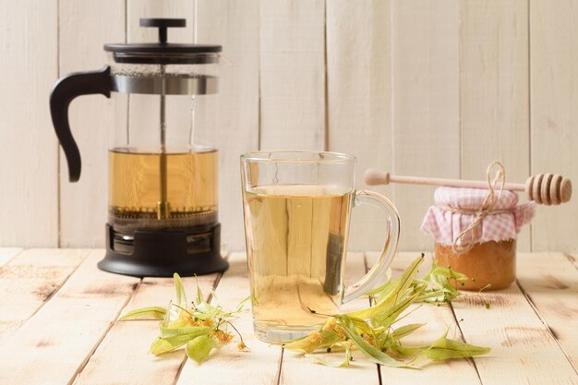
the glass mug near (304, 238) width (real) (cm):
10.3
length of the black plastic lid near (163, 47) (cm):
9.4
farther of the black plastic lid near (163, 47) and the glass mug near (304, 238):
black plastic lid
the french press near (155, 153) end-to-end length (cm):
21.3
